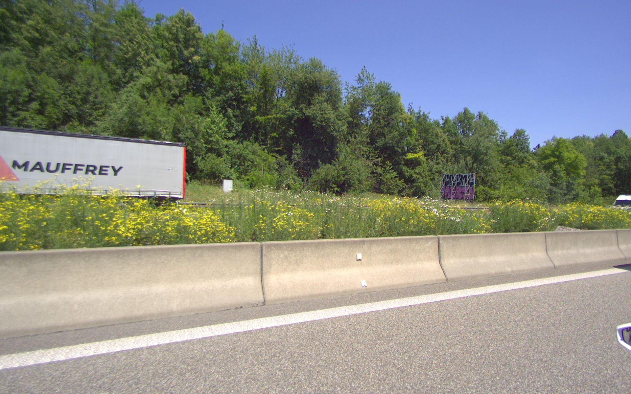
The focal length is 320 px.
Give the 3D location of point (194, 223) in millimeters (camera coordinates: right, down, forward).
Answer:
(-1845, 352, 4847)

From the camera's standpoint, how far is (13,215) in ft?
13.2

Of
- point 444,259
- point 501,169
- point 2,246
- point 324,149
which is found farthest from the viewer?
point 501,169

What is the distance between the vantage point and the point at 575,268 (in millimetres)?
7456

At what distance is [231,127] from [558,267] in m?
33.9

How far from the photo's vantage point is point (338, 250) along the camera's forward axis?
5.24 meters

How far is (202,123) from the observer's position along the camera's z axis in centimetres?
3144

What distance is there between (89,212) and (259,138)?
35.5 metres

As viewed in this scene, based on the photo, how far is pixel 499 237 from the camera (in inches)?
279

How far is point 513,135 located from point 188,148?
6986cm

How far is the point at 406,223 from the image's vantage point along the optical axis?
21.3 ft

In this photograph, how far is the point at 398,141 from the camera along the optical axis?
47354 millimetres

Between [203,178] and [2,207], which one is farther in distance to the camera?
[203,178]

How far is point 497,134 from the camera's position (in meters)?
60.7

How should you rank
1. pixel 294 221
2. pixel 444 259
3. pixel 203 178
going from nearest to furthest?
pixel 294 221 → pixel 444 259 → pixel 203 178

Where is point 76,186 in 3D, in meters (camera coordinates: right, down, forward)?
(-3.31, -0.18, 4.43)

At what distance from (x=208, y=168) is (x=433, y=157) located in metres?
39.3

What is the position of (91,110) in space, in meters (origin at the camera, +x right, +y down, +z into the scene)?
(-19.59, -7.41, 28.01)

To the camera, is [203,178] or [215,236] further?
[203,178]

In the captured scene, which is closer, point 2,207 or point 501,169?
point 2,207

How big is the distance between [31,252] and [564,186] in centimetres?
7725

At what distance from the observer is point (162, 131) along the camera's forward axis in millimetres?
26170

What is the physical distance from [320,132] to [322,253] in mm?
34726
